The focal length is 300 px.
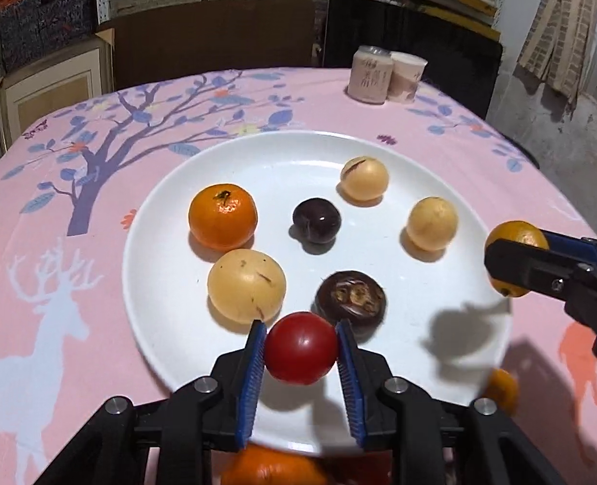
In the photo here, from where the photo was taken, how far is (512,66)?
43.57 inches

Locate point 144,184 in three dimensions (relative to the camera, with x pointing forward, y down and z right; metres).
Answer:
(0.253, -0.057, -0.146)

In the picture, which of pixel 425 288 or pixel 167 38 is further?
pixel 167 38

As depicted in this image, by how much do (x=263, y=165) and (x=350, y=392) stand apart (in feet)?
0.694

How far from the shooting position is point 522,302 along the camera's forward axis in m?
0.199

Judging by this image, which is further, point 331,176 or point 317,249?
point 331,176

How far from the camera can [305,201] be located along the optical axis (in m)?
0.202

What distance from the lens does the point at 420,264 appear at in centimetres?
20.8

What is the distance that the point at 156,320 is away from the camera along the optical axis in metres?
0.138

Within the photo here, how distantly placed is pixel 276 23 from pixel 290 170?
109.8cm

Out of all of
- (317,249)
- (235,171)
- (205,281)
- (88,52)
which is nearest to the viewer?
(205,281)

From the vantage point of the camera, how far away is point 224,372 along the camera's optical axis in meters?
0.086

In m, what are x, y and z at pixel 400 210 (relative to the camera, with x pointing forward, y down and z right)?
(0.247, -0.028, 0.088)

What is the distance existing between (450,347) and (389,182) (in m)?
0.157

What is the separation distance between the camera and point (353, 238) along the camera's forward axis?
220mm

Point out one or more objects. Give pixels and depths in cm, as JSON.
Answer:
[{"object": "dark plum", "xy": [316, 220], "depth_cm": 19.6}, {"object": "orange mandarin", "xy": [222, 217], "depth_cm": 17.5}, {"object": "orange fruit", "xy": [518, 235], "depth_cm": 11.2}, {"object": "white plate", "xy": [285, 151], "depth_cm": 26.2}, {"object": "dark brown fruit", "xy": [351, 297], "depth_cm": 15.8}]

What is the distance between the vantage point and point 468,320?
0.559ft

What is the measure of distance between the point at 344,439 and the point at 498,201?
31.6 centimetres
